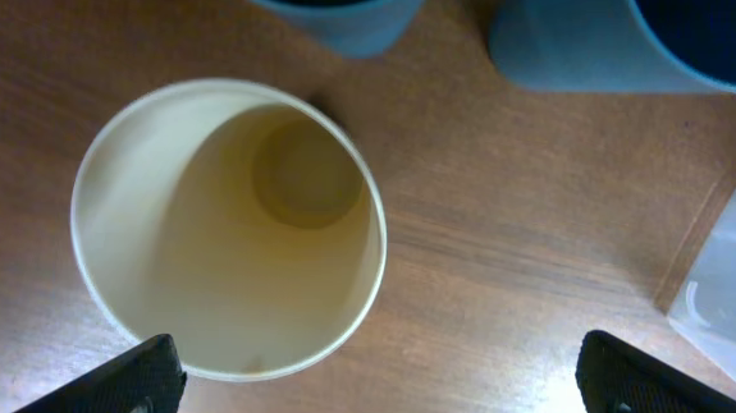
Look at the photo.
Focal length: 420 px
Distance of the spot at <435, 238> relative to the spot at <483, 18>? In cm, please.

around 15 cm

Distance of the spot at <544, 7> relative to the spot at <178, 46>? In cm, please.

around 22 cm

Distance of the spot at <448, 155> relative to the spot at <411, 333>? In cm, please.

around 13 cm

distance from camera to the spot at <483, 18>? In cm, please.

around 26 cm

